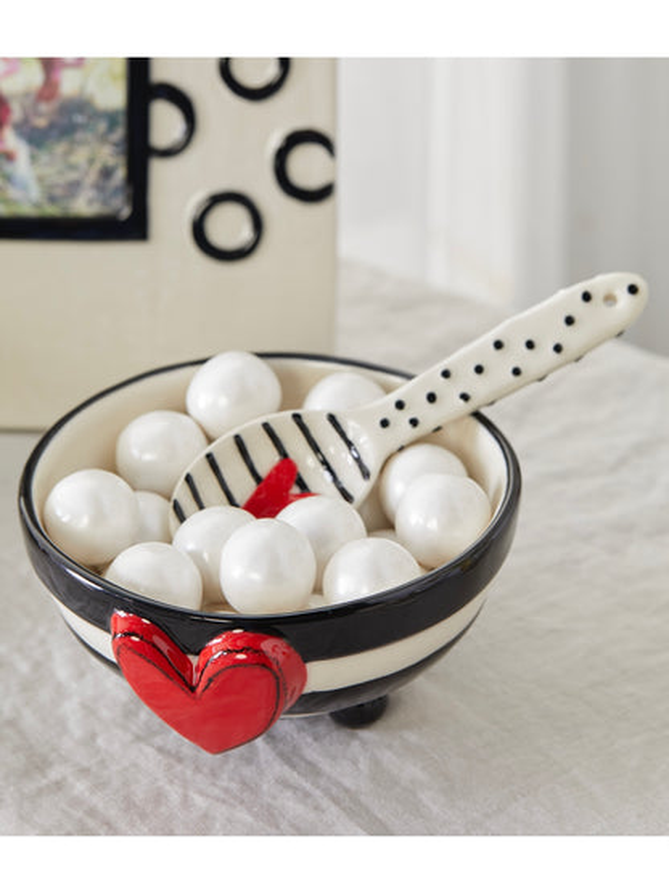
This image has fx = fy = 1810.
(1) Calculate the distance from the ceramic spoon at (414, 402) to the white candy ball at (441, 518).
A) 22 mm
B) 11 mm
C) 102 mm
D) 48 mm
Solution: D
(2) From the camera's point of view, is the ceramic spoon at (414, 402) more than 900 mm away?
A) No
B) Yes
Solution: A
(3) Compute the norm of the vector from the black and white striped bowl at (324, 634) to pixel (451, 617).
A) 11 mm
B) 20 mm
C) 36 mm
Solution: C
